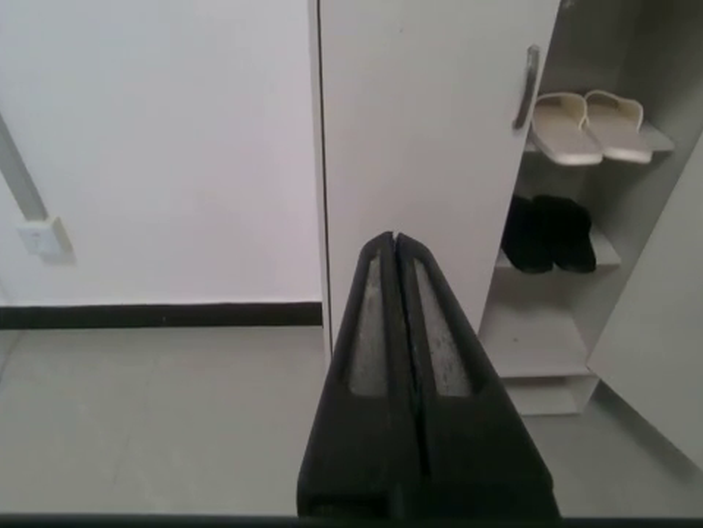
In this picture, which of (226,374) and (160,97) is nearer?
(160,97)

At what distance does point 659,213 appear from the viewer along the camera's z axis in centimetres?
77.6

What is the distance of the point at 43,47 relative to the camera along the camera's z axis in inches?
33.07

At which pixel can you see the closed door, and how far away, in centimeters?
(423, 147), 64.3 centimeters

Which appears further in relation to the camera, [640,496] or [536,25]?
[640,496]

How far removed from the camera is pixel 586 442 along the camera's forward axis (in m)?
1.04

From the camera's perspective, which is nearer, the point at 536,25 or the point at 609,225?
the point at 536,25

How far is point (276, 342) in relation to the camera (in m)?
1.24

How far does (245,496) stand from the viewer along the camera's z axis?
95.4 cm

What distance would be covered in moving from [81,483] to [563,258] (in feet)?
3.46

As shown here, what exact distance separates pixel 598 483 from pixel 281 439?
675 millimetres

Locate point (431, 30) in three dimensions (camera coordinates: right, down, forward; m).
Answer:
(0.092, -0.270, 0.550)

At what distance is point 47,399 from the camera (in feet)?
3.64

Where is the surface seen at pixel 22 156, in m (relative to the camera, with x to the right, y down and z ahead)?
(-0.668, -0.218, 0.965)

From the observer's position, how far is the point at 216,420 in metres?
1.08

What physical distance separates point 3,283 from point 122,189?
1.480ft

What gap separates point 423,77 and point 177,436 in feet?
2.95

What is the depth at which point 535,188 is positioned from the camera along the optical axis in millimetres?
1034
